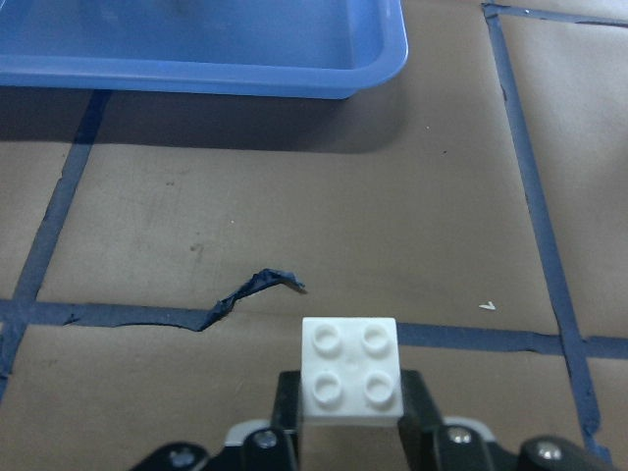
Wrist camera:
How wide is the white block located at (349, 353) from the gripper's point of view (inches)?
1.2 inches.

